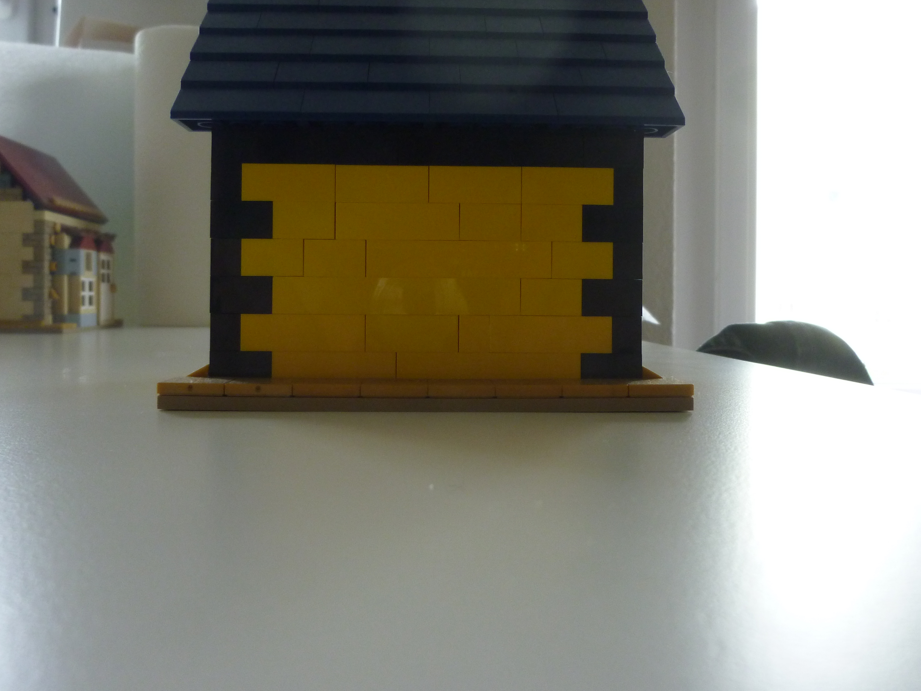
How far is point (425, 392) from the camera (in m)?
0.24
